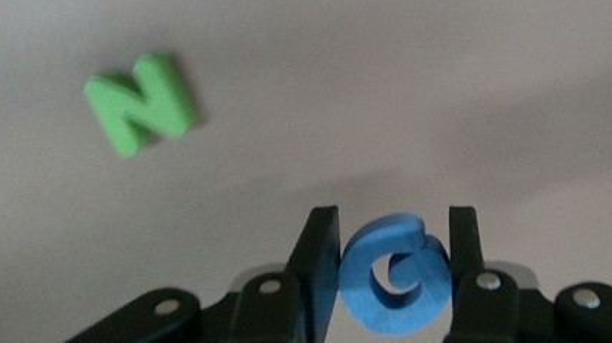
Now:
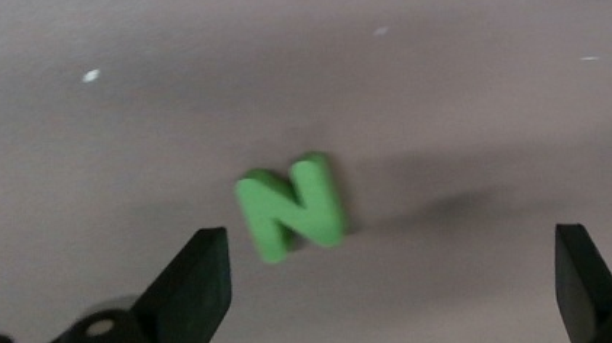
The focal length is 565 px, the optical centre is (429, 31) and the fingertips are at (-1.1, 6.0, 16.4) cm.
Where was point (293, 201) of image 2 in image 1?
[139, 97]
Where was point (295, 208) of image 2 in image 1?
[141, 104]
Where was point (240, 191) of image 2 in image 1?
[88, 92]
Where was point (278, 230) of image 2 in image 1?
[129, 126]
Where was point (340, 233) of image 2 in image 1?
[186, 123]
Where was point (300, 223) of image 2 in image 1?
[147, 117]
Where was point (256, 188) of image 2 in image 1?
[103, 88]
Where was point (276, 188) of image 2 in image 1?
[123, 87]
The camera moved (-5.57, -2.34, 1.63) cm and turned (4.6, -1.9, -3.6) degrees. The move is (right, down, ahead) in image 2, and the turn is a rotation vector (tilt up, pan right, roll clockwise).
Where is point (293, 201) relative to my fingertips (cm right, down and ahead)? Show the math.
In image 1: (139, 97)
Lens distortion: small
Without the rotation = (139, 97) rotated by (-4.6, 1.9, 3.6) degrees = (154, 124)
Parallax in x = 154 − 293 = -139 px
Pixels from centre = 154 − 429 = -275 px
Depth = (focal length × move right − pixels from centre × move ahead) / parallax = (565 × (-5.57) − (-275) × 1.63) / (-139) = (-3147.05 − (-448.25)) / (-139) = -2698.8 / (-139) = 19.4 cm
Right of the camera = (x − centre x) × depth / focal length = (293 − 429) × 19.4 / 565 = -4.7 cm
Down from the camera = (y − centre y) × depth / focal length = (201 − 31) × 19.4 / 565 = 5.8 cm
Offset = (right, down, depth) − fingertips = (-4.7, 5.8, 19.4) − (-1.1, 6.0, 16.4) = (-3.6, -0.2, 3.0) cm
Would closing now pinch that exact spot? no
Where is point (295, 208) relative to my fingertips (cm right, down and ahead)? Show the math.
In image 1: (141, 104)
Lens distortion: small
Without the rotation = (141, 104) rotated by (-4.6, 1.9, 3.6) degrees = (155, 131)
Parallax in x = 155 − 295 = -140 px
Pixels from centre = 155 − 429 = -274 px
Depth = (focal length × move right − pixels from centre × move ahead) / parallax = (565 × (-5.57) − (-274) × 1.63) / (-140) = (-3147.05 − (-446.62)) / (-140) = -2700.43 / (-140) = 19.3 cm
Right of the camera = (x − centre x) × depth / focal length = (295 − 429) × 19.3 / 565 = -4.6 cm
Down from the camera = (y − centre y) × depth / focal length = (208 − 31) × 19.3 / 565 = 6.0 cm
Offset = (right, down, depth) − fingertips = (-4.6, 6.0, 19.3) − (-1.1, 6.0, 16.4) = (-3.5, 0.0, 2.9) cm
Would closing now pinch that exact spot? no
